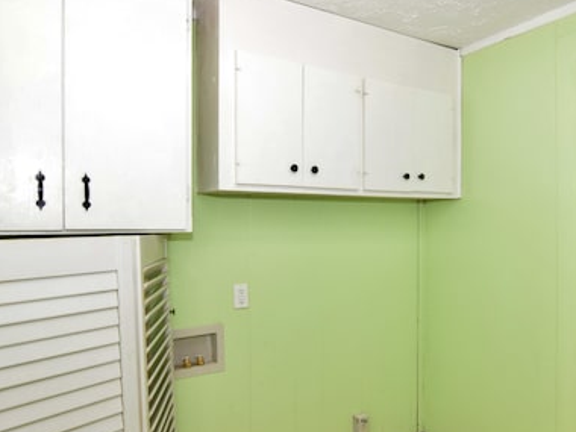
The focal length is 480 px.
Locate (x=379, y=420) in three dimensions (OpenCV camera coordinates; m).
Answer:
(0.52, 1.15, 2.61)

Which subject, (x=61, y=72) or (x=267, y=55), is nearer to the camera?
(x=61, y=72)

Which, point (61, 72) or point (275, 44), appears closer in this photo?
point (61, 72)

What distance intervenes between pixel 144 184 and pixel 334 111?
87cm

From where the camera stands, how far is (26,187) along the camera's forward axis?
5.31 feet

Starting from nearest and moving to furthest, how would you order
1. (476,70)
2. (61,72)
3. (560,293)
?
1. (61,72)
2. (560,293)
3. (476,70)

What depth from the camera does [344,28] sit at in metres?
2.21

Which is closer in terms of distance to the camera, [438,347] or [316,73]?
[316,73]

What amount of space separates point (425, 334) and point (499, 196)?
96 cm

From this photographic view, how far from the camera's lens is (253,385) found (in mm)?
2309

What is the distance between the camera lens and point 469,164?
8.08ft

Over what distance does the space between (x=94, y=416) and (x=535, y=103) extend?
6.94 feet

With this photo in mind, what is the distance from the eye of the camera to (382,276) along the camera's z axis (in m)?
2.65

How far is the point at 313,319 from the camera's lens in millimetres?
2456

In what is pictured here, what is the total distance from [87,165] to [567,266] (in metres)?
1.92

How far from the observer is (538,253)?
6.85 ft

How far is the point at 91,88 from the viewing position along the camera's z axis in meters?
1.71

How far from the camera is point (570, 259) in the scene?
1.95m

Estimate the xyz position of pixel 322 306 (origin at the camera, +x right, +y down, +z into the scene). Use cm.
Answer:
(18, 47, 248)

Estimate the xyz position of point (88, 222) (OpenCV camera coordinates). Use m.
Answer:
(-0.64, 0.02, 1.70)

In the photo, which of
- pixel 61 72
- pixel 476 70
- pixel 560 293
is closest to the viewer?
pixel 61 72

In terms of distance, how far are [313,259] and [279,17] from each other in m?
1.13

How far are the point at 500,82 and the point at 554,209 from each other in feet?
2.31
